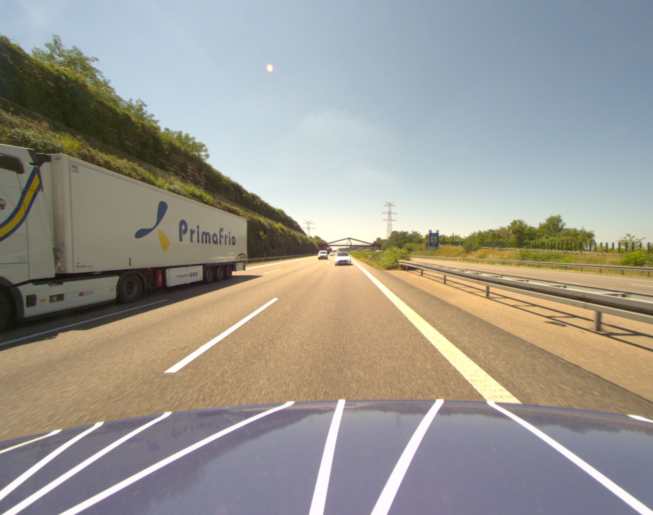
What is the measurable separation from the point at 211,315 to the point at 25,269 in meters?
3.89

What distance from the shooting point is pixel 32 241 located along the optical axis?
679cm

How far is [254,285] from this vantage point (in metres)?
14.5

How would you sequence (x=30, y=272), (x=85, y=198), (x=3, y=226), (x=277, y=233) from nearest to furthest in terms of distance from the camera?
1. (x=3, y=226)
2. (x=30, y=272)
3. (x=85, y=198)
4. (x=277, y=233)

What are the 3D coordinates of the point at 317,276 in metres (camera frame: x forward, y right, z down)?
(19.31, -0.52, 1.25)

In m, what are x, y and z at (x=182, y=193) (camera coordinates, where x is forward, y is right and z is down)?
(30.73, -14.72, -6.54)

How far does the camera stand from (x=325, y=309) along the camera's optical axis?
8358 mm

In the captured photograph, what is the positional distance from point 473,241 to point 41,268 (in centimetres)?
6685

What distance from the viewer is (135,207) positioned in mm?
9857

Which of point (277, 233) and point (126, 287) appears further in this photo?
point (277, 233)

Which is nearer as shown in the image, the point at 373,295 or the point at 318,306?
the point at 318,306

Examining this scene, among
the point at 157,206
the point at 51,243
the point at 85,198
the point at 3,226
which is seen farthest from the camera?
the point at 157,206

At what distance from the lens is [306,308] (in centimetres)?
858

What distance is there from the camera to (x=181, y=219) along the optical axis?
1253 cm

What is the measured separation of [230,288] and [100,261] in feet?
19.2

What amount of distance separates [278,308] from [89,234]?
17.7 feet

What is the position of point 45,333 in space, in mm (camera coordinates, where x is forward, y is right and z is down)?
(6801, -6172, 1673)

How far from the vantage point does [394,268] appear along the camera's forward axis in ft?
74.3

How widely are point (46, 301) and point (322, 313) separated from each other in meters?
6.33

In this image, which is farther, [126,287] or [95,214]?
[126,287]

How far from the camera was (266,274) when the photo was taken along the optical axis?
2132cm

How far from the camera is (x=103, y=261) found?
8536 mm

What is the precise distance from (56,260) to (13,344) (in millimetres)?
2093
